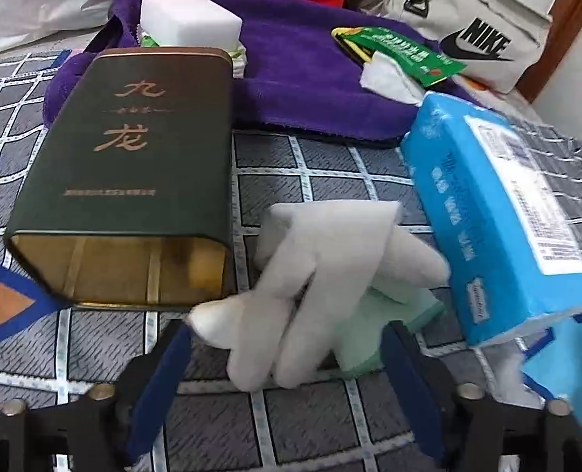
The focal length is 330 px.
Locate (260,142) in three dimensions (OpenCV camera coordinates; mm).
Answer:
(-20, -60, 206)

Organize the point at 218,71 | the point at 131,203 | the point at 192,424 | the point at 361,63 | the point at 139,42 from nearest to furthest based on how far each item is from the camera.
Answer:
the point at 131,203 → the point at 192,424 → the point at 218,71 → the point at 139,42 → the point at 361,63

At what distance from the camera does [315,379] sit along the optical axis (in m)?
0.135

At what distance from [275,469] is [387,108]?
0.216 m

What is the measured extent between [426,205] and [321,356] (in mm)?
137

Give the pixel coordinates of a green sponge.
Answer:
(372, 335)

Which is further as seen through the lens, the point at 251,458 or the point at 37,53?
the point at 37,53

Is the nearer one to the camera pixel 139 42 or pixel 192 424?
pixel 192 424

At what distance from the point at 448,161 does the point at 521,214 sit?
2.20 inches

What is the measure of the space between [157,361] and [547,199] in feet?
0.738

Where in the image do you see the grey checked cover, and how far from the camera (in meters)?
[318, 431], 0.122 meters

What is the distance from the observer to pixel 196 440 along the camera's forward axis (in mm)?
108

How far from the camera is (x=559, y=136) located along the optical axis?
15.72 inches

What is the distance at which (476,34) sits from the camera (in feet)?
1.095

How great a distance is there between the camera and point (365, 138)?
212 millimetres

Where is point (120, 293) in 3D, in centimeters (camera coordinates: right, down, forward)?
(-6.8, 2.3, 11.9)

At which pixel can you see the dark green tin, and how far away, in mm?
(135, 168), 97 mm

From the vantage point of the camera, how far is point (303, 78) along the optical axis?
0.252 meters

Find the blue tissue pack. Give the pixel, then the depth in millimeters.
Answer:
(501, 216), 143 millimeters

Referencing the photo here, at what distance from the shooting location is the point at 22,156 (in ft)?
0.511

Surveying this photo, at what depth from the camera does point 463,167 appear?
6.52 inches

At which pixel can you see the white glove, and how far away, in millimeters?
(324, 281), 118 millimeters
